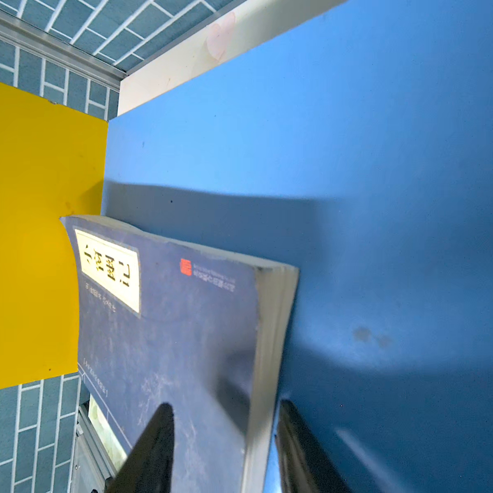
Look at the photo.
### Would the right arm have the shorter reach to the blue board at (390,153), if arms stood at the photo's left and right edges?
Yes.

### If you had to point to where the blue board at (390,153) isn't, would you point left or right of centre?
Left.

